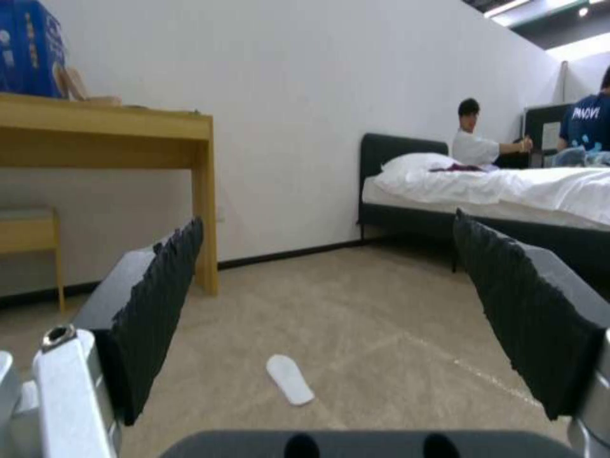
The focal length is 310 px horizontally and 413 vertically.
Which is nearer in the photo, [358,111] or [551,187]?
[551,187]

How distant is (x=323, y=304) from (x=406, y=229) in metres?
1.257

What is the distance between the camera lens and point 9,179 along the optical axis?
1658 millimetres

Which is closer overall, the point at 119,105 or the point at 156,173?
the point at 119,105

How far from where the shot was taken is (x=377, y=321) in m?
1.531

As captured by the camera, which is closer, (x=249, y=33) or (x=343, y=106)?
(x=249, y=33)

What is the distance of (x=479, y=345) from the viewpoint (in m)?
1.323

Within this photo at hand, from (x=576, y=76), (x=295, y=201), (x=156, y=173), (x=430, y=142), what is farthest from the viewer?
(x=576, y=76)

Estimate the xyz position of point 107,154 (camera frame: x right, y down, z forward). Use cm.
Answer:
(-116.8, -33.2, 180.3)

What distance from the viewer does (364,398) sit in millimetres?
1007

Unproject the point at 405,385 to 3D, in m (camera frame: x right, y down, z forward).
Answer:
(0.343, 0.403, 1.070)

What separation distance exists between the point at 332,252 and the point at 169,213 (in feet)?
4.664

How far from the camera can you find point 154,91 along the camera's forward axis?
6.504 ft

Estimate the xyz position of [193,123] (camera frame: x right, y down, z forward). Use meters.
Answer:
(-0.635, -0.453, 1.737)

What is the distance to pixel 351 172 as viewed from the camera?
9.681ft

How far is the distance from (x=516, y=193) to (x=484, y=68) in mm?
2772

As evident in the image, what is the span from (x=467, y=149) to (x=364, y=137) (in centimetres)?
124.2

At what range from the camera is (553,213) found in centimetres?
183.2

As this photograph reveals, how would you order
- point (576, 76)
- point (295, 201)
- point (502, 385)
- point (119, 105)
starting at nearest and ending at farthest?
1. point (502, 385)
2. point (119, 105)
3. point (295, 201)
4. point (576, 76)

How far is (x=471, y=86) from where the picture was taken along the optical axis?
3.945 metres

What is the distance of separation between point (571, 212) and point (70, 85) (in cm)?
275.2

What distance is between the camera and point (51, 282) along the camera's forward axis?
1753 millimetres

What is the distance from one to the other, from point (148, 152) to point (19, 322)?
3.000ft
